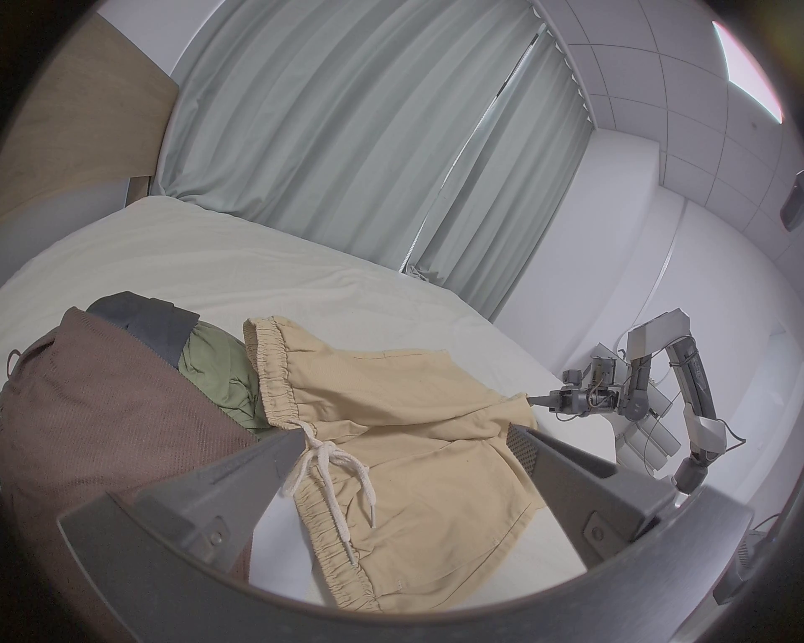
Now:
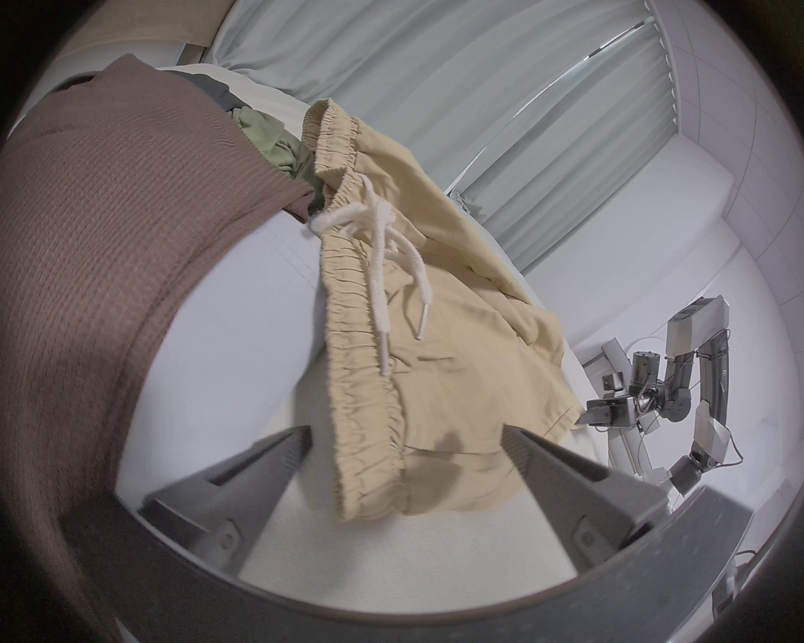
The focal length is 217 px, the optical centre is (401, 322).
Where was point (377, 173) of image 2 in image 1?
[315, 400]
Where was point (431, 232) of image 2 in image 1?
[371, 423]
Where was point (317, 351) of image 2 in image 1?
[314, 559]
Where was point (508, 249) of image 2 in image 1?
[474, 301]
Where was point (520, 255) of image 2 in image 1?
[486, 300]
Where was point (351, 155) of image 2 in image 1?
[289, 392]
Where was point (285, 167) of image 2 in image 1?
[244, 401]
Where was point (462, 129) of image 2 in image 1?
[400, 210]
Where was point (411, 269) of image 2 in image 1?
[359, 477]
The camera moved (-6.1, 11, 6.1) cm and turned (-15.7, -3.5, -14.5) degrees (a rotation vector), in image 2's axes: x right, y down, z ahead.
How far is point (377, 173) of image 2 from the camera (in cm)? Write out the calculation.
Same point in image 1: (315, 400)
Lens distortion: too large to triangulate
Depth by eye ≈ 14.2 cm
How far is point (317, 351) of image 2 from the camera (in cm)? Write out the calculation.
Same point in image 1: (314, 559)
Lens distortion: too large to triangulate
Depth by eye ≈ 8.7 cm
